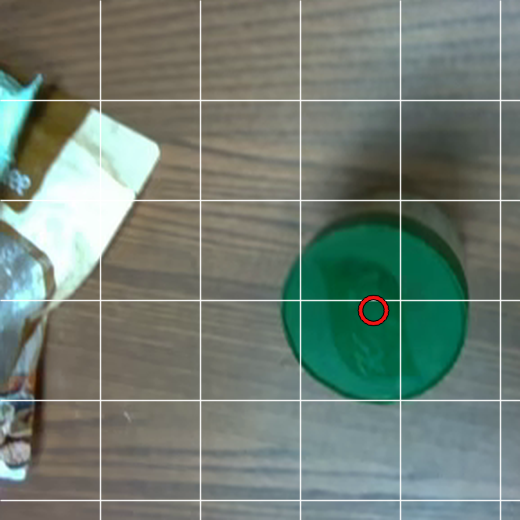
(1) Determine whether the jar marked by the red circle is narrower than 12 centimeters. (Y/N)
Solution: Y
